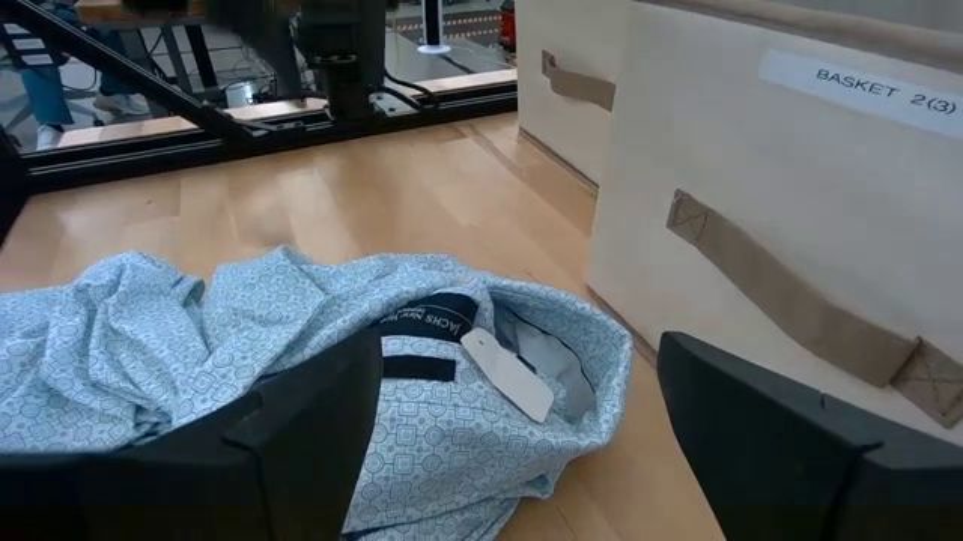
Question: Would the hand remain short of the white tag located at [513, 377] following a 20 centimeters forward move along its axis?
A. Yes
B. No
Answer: B. No

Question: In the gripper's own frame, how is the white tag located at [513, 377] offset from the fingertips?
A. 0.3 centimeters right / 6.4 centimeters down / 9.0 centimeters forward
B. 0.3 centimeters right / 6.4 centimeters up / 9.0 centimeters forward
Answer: A. 0.3 centimeters right / 6.4 centimeters down / 9.0 centimeters forward

